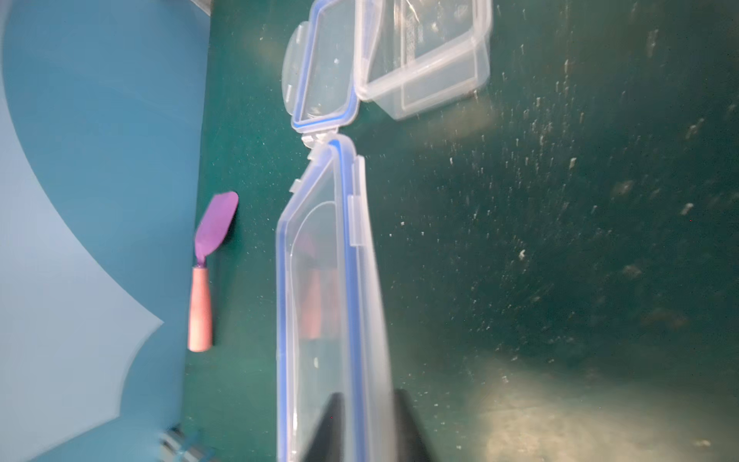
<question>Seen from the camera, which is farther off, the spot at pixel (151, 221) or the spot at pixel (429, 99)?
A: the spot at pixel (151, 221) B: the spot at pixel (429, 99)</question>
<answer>A</answer>
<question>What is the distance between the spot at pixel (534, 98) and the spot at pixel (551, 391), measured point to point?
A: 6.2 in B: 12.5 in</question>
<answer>A</answer>
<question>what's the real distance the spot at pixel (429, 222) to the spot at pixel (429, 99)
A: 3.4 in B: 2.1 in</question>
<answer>A</answer>
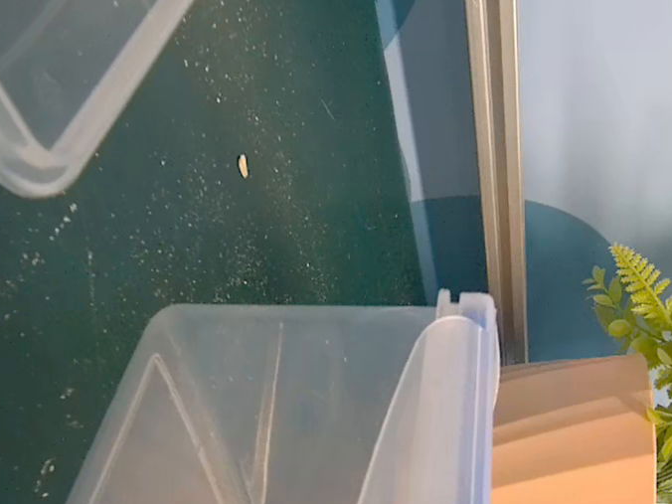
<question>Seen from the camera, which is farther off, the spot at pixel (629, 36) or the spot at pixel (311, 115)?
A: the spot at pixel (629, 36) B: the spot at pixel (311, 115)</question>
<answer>A</answer>
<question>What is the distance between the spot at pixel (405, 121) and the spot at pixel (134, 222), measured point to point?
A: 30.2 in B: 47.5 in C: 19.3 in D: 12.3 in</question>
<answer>D</answer>
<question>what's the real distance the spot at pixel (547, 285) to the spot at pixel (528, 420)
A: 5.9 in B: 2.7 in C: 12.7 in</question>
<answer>A</answer>
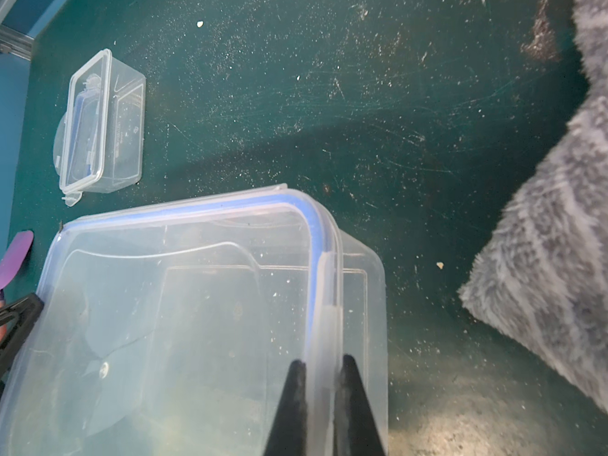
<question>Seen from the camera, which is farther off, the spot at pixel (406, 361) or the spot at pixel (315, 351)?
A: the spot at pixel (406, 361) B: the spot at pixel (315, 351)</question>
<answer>A</answer>
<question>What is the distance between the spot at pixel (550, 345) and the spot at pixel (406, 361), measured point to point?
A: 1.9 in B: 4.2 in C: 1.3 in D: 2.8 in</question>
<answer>D</answer>
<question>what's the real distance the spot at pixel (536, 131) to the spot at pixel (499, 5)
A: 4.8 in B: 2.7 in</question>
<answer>B</answer>
